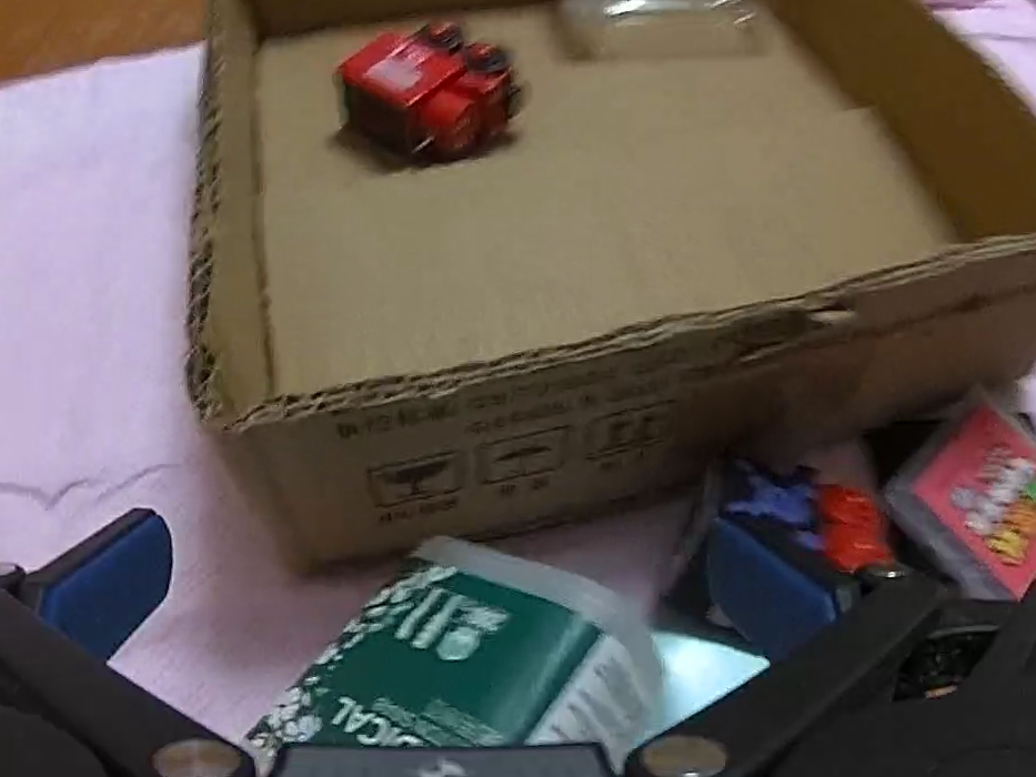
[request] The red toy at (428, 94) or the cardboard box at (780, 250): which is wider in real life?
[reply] cardboard box
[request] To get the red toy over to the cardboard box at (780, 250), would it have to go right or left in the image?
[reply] right
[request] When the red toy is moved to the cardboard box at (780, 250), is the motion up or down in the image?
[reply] down
